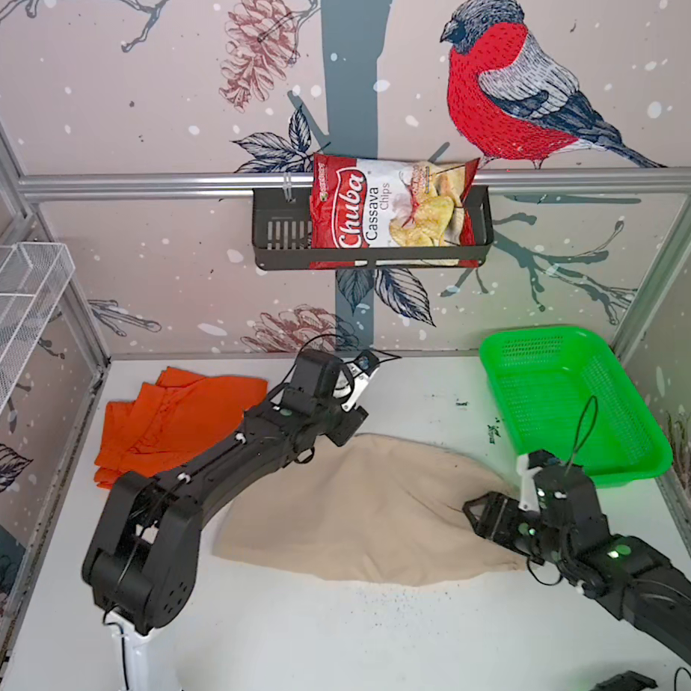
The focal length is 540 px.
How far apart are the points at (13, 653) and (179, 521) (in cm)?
57.2
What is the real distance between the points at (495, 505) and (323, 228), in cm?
51.6
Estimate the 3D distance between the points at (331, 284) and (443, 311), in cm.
25.6
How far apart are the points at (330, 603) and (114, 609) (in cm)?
41.7
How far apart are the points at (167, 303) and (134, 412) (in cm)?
25.1
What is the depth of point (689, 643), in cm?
51.0
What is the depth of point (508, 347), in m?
1.15
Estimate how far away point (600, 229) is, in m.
1.04
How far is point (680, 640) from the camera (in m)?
0.52
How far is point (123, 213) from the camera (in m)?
1.01
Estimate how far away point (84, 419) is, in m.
1.18
